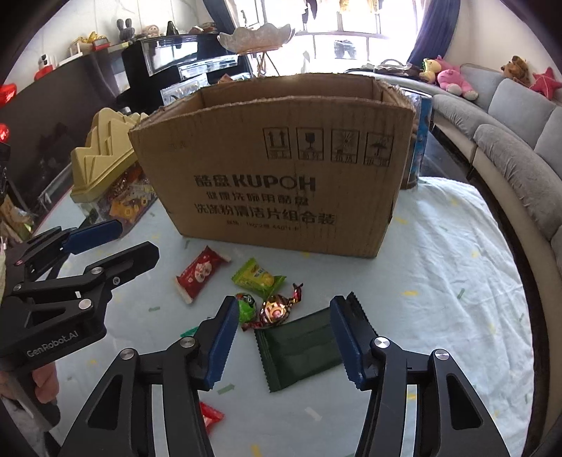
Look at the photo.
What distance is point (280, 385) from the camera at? It's roughly 13.6 cm from the lens.
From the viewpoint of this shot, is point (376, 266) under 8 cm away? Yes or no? no
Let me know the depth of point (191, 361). 6.6 cm, roughly.
